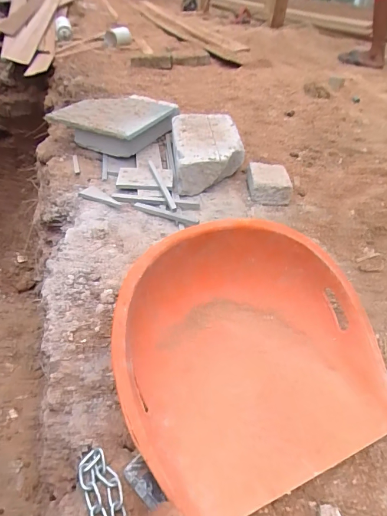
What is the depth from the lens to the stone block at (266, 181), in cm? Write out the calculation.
Edges: (247, 184), (292, 184)
Real size across the view ≈ 12.6 cm
Apparent size = 292 - 247 = 45 px
Focal length ≈ 360 px
Depth = focal length × real size / apparent size = 360 × 12.6 / 45 = 100.8 cm
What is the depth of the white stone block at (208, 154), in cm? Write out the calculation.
Edges: (196, 113), (196, 195)
Real size across the view ≈ 24.7 cm
Apparent size = 195 - 113 = 82 px
Depth = focal length × real size / apparent size = 360 × 24.7 / 82 = 108.4 cm
